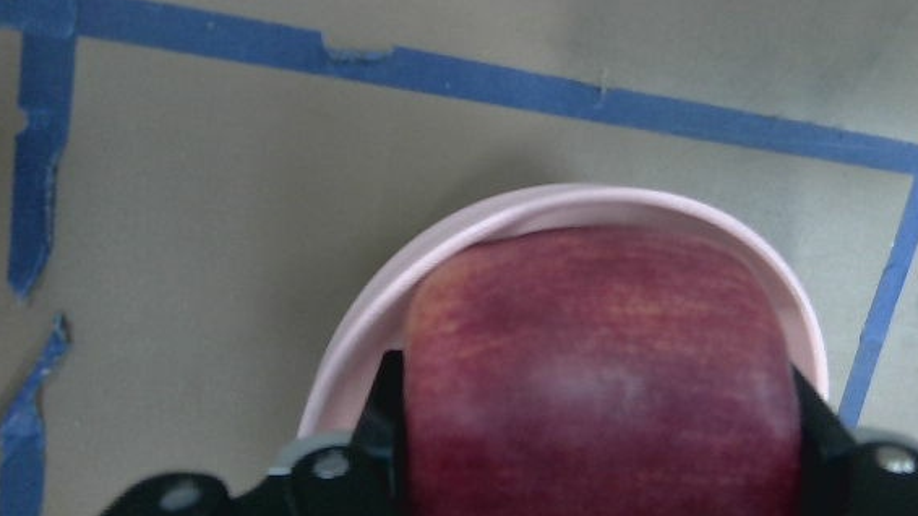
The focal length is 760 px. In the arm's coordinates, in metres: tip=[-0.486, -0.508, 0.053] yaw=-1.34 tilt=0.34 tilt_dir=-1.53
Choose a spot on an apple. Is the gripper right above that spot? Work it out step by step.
Apple: at (600, 398)
Spot straight below the gripper: (583, 388)
Gap right in the image: about -0.010 m (as if seen from straight overhead; perspective puts the point's pixel right of the landing spot)
Gap up in the image: about 0.018 m
Image right, in the arm's axes = (cos(yaw), sin(yaw)) = (cos(-1.34), sin(-1.34)) = (0.229, -0.973)
Image up, in the arm's axes = (-sin(yaw), cos(yaw)) = (0.973, 0.229)
Move = gap right * image right + gap up * image up = -0.010 * (0.229, -0.973) + 0.018 * (0.973, 0.229) = (0.015, 0.014) m
Goal = tip + move = (-0.486, -0.508) + (0.015, 0.014) = (-0.471, -0.494) m
Distance to move = sqrt(0.015^2 + 0.014^2) = 0.021 m
Lined up (within 0.02 m)? 0.021 >= 0.02, so no
